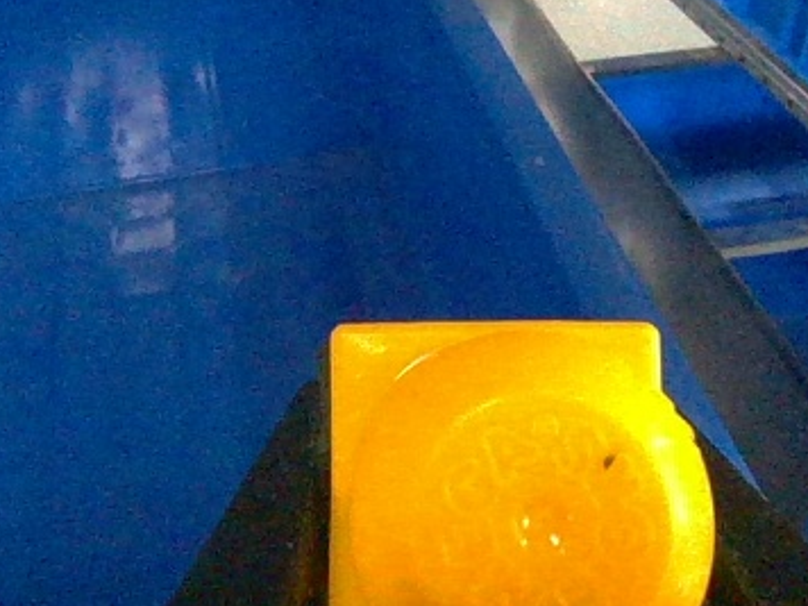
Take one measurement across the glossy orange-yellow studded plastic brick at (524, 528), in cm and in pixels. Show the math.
Real size ≈ 3.1 cm
Edge pixels: (330, 528), (716, 528)
Size in the image = 716 - 330 = 386 px
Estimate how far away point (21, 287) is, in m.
0.488
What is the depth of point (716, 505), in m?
0.073
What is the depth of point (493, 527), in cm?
6.4
